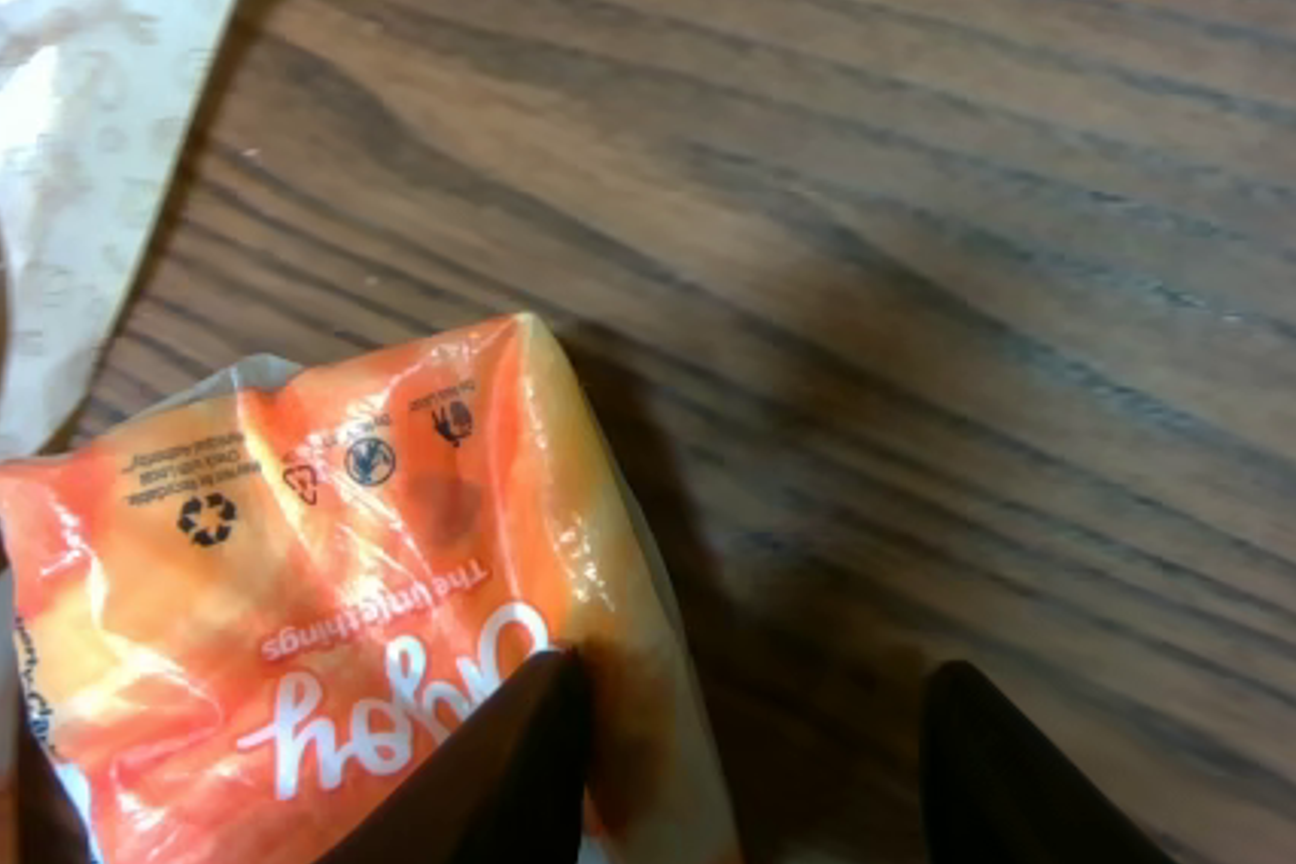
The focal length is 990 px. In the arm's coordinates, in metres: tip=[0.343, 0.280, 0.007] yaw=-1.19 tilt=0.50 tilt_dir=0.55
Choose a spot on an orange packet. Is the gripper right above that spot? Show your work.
Orange packet: at (317, 546)
Where the gripper would land: (776, 667)
Offset right in the picture ≈ -0.045 m
Offset up in the picture ≈ 0.015 m
Picture right, in the arm's axes = (cos(yaw), sin(yaw)) = (cos(-1.19), sin(-1.19)) = (0.372, -0.928)
Picture up, in the arm's axes = (-sin(yaw), cos(yaw)) = (0.928, 0.372)
Move = offset right * picture right + offset up * picture up = -0.045 * (0.372, -0.928) + 0.015 * (0.928, 0.372) = (-0.003, 0.047) m
Target = tip + move = (0.343, 0.280) + (-0.003, 0.047) = (0.340, 0.327) m
Distance to move = sqrt((-0.003)^2 + 0.047^2) = 0.047 m
Lined up (within 0.02 m)? 0.047 >= 0.02, so no
